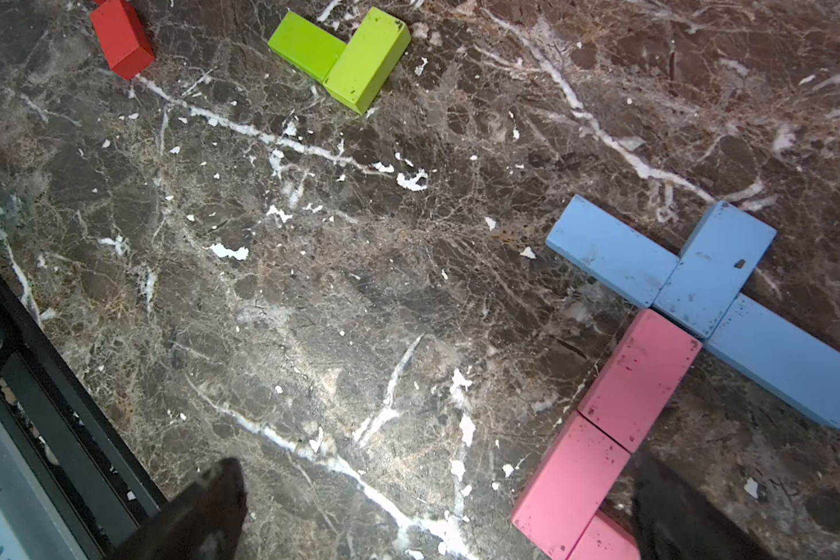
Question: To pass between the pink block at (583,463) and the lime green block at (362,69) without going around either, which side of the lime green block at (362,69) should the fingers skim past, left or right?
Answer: right

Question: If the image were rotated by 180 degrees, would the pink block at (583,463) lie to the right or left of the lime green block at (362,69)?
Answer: left

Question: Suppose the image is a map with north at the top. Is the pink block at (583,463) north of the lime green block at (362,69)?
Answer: no

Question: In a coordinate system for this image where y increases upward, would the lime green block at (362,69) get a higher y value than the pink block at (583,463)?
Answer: yes

